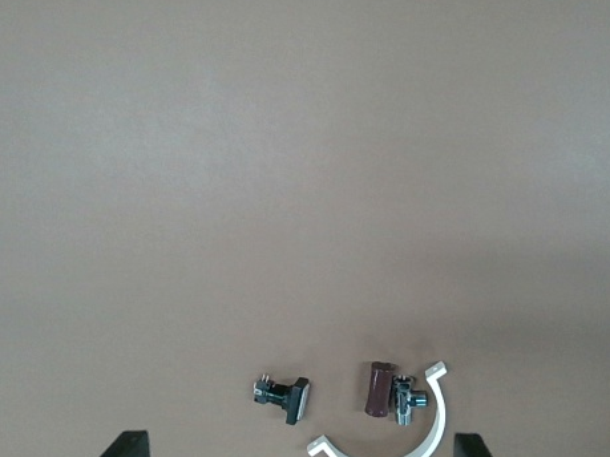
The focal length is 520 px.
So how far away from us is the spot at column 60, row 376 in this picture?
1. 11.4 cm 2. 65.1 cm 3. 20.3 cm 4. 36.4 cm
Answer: 2
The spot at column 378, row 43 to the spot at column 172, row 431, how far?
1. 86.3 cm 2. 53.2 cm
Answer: 2
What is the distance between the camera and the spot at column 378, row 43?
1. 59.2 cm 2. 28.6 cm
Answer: 1
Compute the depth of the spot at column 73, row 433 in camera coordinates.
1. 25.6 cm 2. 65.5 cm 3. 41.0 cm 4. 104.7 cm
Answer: 2
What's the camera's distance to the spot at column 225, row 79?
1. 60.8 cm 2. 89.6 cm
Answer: 1
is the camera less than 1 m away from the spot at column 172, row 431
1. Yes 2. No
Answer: 1
